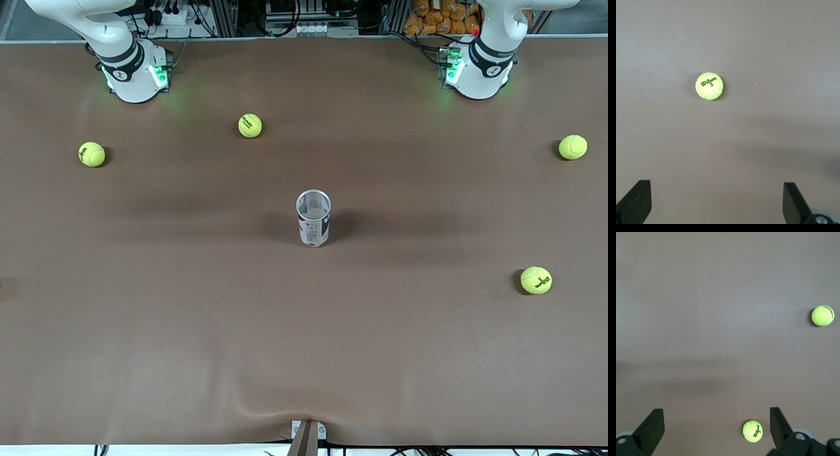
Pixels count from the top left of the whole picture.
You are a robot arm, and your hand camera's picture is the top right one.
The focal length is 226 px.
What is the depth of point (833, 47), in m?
0.604
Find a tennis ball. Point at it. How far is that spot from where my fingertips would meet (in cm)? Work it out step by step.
Where the fingertips would meet: pixel (717, 194), depth ≈ 16.4 cm
Tennis ball: pixel (709, 86), depth ≈ 54.2 cm
Forward = object depth - fingertip depth = 54.2 - 16.4 = 37.8 cm
Right of the fingertips ≈ -4.2 cm
Down from the fingertips ≈ -11.9 cm
Total distance = √(forward² + right² + down²) = √(37.8² + (-4.2)² + (-11.9)²) = 39.9 cm
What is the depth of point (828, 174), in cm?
63.7
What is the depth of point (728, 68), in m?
0.600
